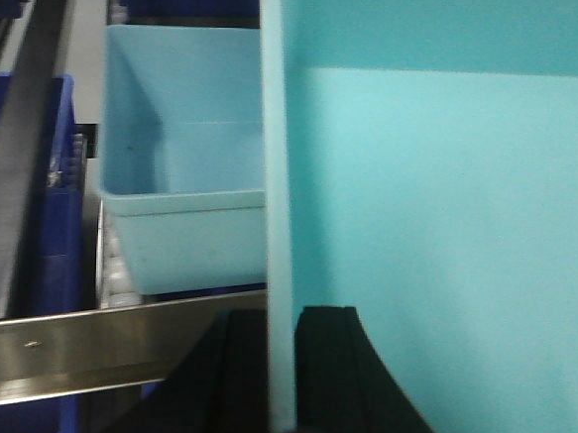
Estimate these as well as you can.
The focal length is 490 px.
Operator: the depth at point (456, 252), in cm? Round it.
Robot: 18
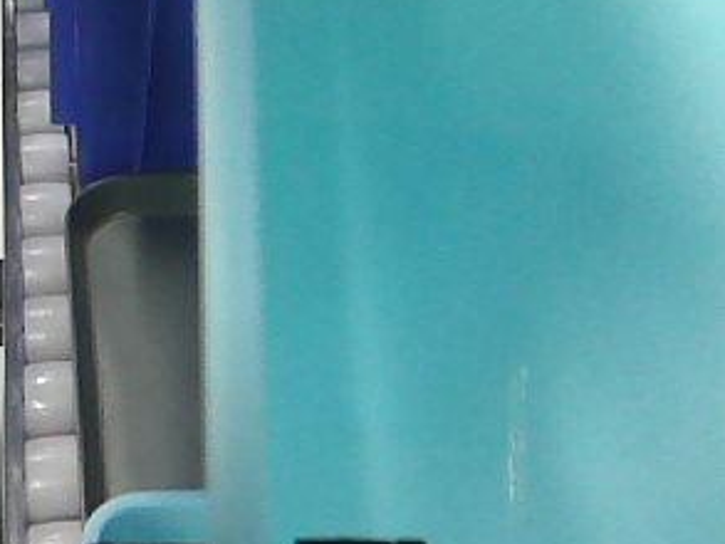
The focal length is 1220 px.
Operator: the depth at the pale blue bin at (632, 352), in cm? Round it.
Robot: 22
